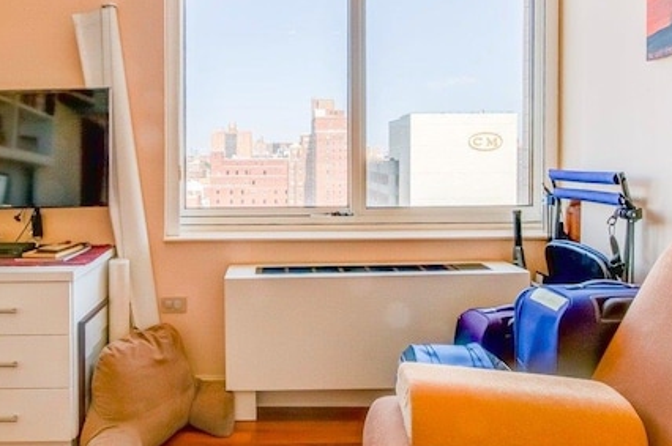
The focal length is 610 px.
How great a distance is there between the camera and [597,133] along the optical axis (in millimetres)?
2705

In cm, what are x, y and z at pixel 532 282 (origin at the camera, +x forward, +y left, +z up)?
(294, -94, -29)

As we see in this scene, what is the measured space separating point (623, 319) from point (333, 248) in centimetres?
141

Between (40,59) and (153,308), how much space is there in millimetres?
1277

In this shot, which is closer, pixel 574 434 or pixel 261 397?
pixel 574 434

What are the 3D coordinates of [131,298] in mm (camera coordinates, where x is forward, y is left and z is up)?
(2807, 949, -351)

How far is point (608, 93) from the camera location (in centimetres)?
260

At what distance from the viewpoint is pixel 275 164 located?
3071 millimetres

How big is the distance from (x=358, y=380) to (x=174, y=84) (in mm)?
1639

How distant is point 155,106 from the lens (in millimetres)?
2837

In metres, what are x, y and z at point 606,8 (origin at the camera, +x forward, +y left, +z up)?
(2.60, -1.15, 0.92)

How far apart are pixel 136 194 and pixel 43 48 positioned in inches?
32.1

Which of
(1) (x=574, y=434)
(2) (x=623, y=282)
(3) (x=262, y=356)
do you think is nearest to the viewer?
(1) (x=574, y=434)

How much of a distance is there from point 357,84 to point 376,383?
145 cm

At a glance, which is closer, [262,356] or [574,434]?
[574,434]

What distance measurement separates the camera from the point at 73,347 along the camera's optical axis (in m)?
2.31

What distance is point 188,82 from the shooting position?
3.01m

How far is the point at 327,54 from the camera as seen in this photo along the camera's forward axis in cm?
305

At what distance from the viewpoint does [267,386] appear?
2.69 metres

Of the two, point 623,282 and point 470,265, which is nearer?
point 623,282

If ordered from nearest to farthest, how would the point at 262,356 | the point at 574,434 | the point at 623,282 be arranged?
1. the point at 574,434
2. the point at 623,282
3. the point at 262,356

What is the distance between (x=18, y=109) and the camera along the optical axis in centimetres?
265

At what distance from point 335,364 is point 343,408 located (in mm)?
279
